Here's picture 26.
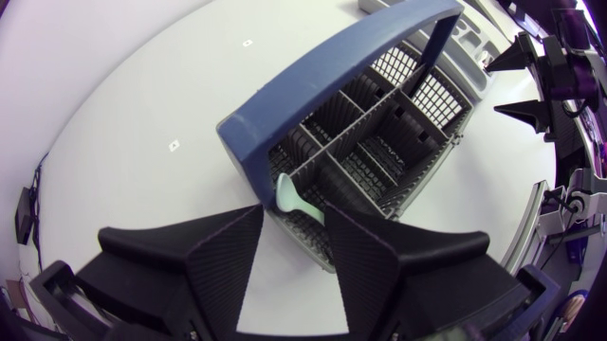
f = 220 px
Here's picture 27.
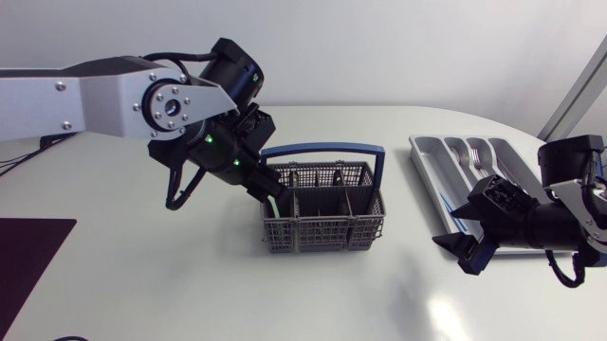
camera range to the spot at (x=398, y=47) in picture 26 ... 8.2 in
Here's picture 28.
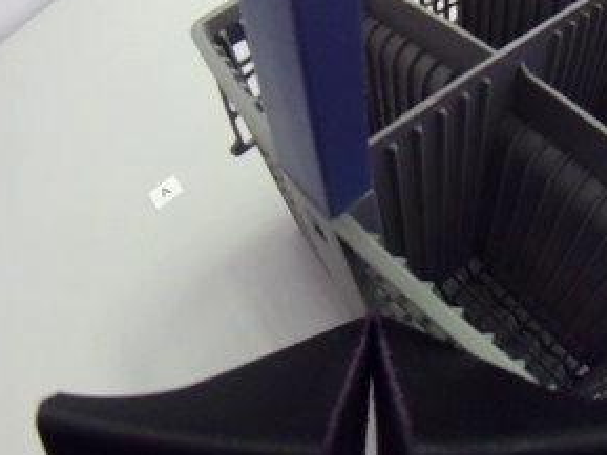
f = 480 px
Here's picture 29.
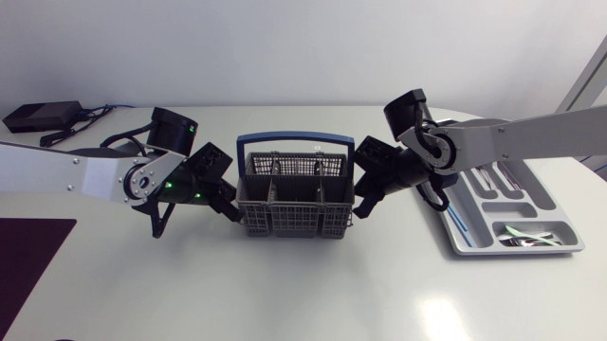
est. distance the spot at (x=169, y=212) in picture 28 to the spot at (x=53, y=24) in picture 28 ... 12.7 in
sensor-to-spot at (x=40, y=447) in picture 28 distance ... 8.0 in
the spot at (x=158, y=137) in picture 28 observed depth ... 11.2 in
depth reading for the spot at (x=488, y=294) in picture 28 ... 7.6 in
